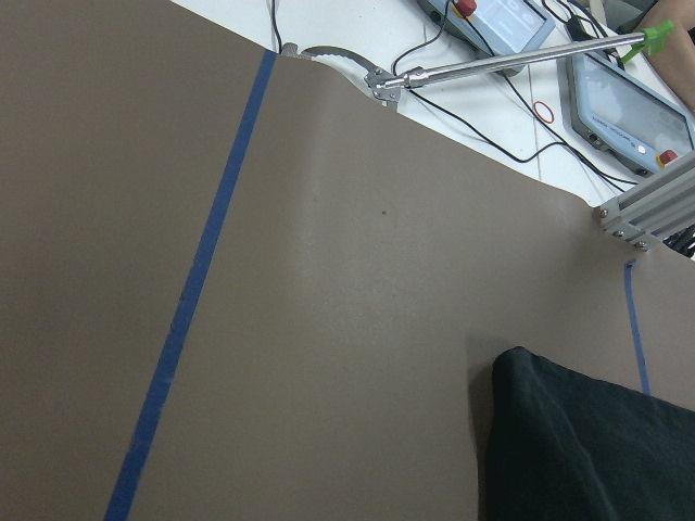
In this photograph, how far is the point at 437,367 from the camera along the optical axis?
1.172 feet

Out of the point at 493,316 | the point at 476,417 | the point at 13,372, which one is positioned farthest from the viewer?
the point at 493,316

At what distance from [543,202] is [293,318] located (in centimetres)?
30.2

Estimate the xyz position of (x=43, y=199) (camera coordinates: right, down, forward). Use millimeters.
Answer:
(-172, -36, 285)

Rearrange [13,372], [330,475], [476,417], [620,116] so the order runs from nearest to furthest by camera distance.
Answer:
[13,372] < [330,475] < [476,417] < [620,116]

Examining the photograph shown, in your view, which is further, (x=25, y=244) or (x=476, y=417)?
(x=476, y=417)

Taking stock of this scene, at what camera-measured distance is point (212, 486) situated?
0.261 metres

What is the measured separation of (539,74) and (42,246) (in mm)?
802

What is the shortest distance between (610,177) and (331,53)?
0.488m

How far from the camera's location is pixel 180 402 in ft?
0.891

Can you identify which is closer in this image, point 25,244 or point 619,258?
point 25,244

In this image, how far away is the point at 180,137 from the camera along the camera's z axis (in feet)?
1.125

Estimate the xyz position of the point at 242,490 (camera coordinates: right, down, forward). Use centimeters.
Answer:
(-5.6, 12.0, 26.7)

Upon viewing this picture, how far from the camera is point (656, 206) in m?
0.483

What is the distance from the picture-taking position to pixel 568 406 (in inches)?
15.30

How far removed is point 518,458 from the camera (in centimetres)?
33.7

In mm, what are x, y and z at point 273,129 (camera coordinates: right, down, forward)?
(-57, -101, 382)

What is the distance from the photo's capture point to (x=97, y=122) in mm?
320

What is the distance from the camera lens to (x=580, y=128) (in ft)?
2.633

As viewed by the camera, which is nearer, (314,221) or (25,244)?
(25,244)

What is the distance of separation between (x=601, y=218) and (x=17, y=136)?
0.508 m

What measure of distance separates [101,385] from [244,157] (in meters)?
0.179

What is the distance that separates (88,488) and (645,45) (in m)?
1.099
